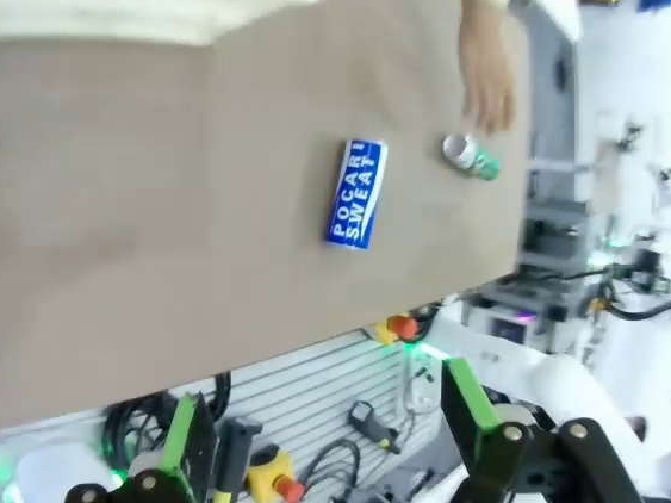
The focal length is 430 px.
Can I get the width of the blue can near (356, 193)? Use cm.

5.0

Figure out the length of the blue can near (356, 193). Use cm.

13.0

